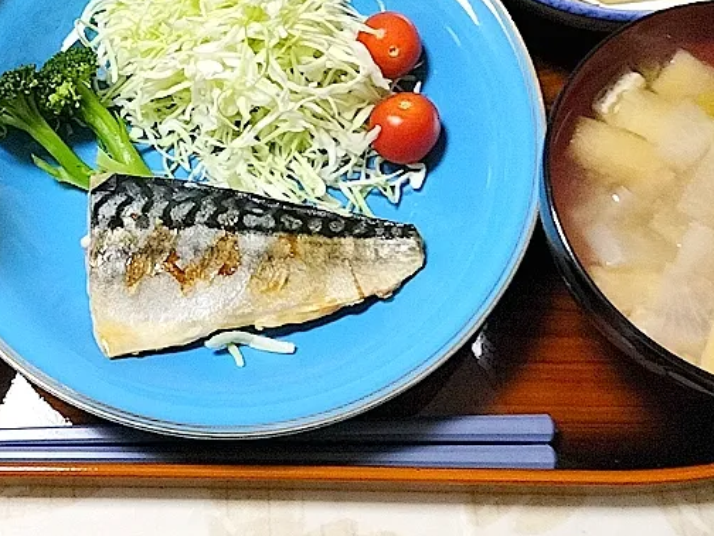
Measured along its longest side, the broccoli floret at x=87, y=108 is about 6 cm.
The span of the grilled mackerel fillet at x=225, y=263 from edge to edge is 5 cm.
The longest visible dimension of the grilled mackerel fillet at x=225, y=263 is 13 cm.
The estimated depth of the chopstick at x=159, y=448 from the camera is 55 cm.
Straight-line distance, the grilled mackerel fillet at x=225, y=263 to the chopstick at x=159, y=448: 8 cm.
